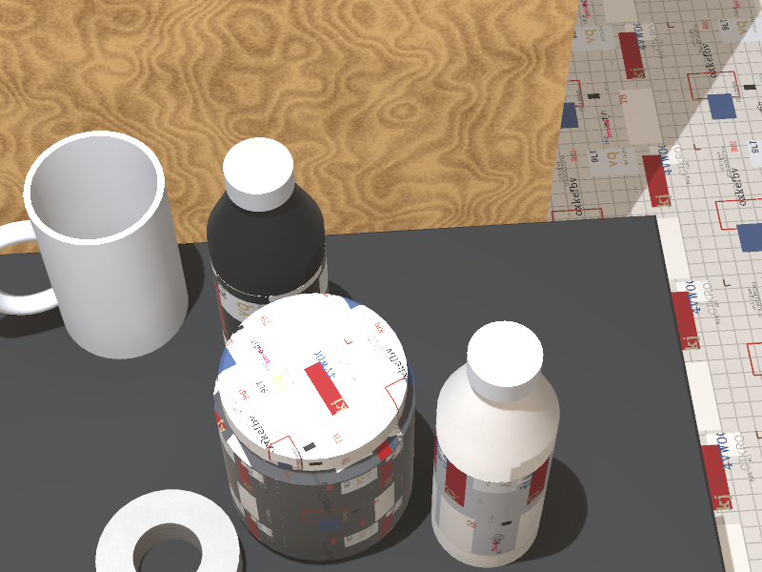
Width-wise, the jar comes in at 3.3 inches.
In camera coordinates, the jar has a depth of 26.5 inches.
